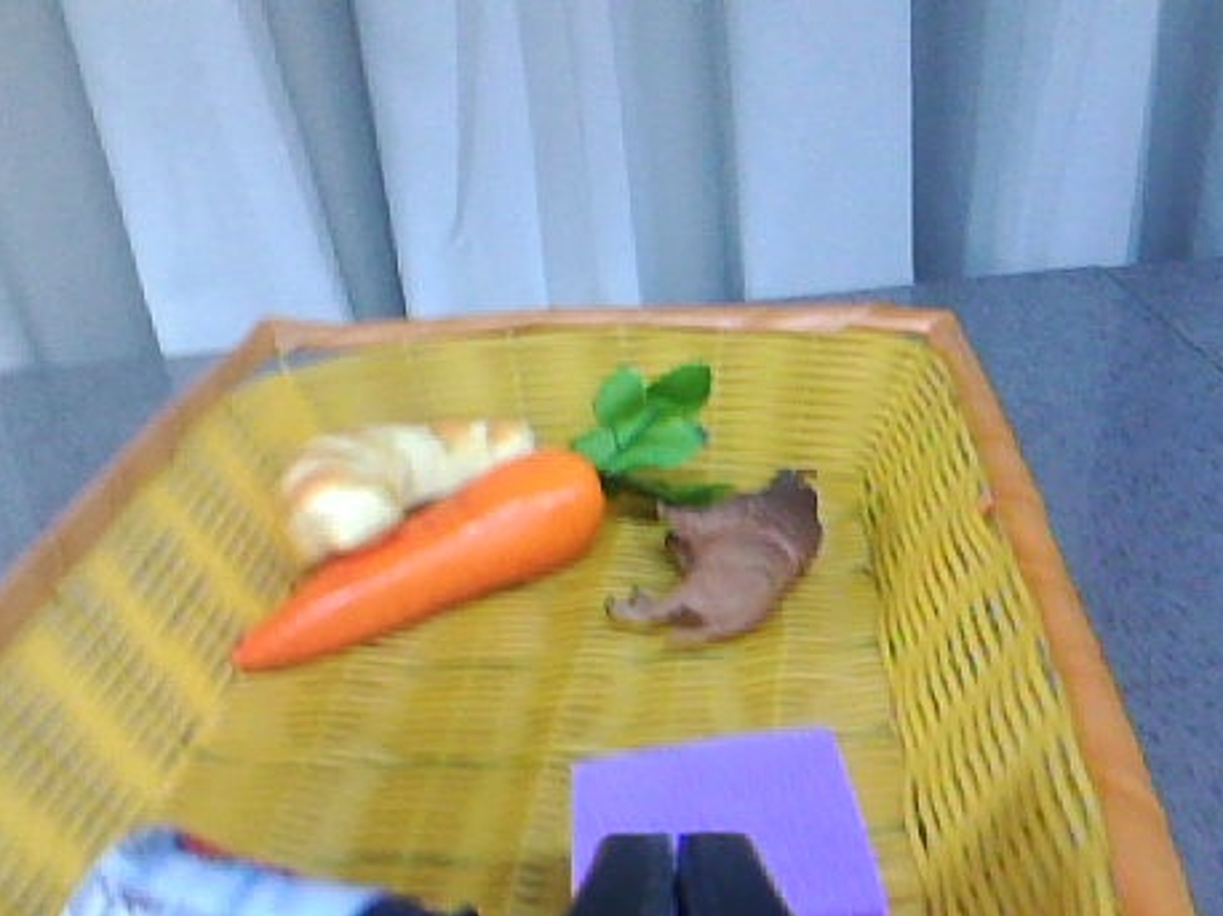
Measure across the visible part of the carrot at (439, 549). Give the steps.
Physical size ≈ 12.1 cm
Endpoints: (272, 612), (602, 489)
Size in the image = √((602 - 272)² + (612 - 489)²) = 352 px
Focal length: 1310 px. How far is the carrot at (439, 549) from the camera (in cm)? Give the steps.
Depth = focal length × physical size / size in the image = 1310 × 12.1 / 352 = 45.0 cm
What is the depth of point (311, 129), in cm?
65.8
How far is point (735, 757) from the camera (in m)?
0.30
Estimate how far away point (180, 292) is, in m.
0.70
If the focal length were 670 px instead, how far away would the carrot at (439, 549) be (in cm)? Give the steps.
Depth = focal length × physical size / size in the image = 670 × 12.1 / 352 = 23.0 cm
